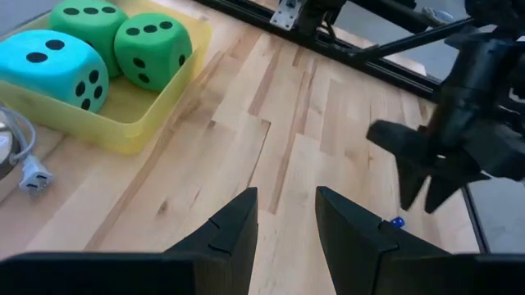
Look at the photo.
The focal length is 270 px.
[request] If someone said the green die seen at (152, 38) is to the right of the plug in this photo, would they be wrong?
[A] yes [B] no
[reply] B
[request] Which way do you tap the green die seen at (152, 38), left or right in this view, to close the gap between it and the plug?
[A] left [B] right
[reply] A
[request] With pixel rows counted downward from the top edge, which has the smaller row number, the plug or the green die seen at (152, 38)?
[A] the plug [B] the green die
[reply] B
